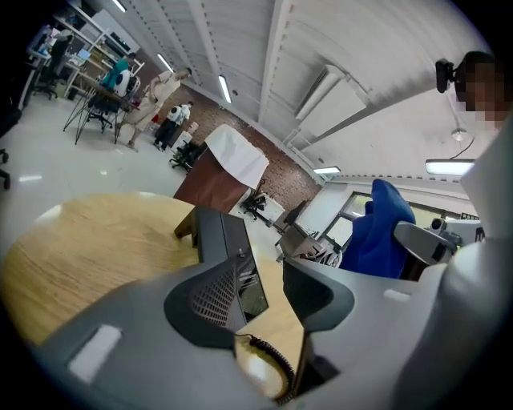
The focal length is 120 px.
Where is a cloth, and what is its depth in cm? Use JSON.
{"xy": [243, 161], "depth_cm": 73.6}
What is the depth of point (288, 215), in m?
4.314
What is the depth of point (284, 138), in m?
3.827
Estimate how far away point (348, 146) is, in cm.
227.8
